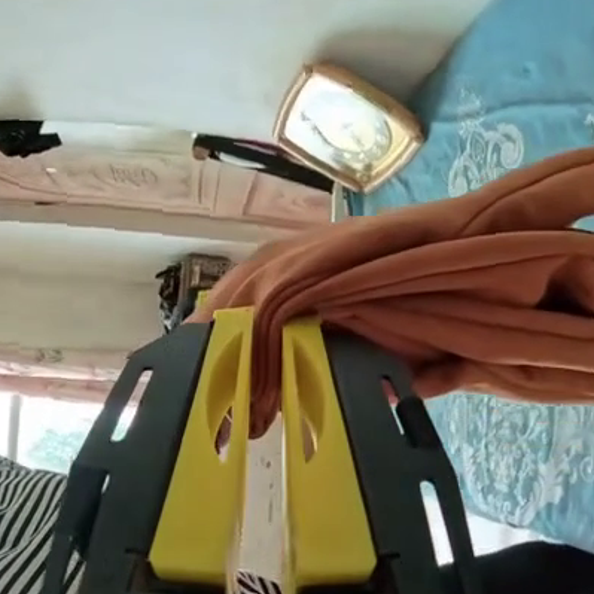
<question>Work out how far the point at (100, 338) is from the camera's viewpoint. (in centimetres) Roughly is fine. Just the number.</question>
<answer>444</answer>
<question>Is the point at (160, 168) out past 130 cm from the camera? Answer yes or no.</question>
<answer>yes</answer>
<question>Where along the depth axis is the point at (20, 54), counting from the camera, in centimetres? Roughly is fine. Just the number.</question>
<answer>125</answer>
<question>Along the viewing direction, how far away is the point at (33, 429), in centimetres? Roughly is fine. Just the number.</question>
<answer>428</answer>
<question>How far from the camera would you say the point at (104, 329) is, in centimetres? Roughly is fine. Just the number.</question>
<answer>445</answer>
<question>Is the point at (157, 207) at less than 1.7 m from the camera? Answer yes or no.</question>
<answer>no</answer>
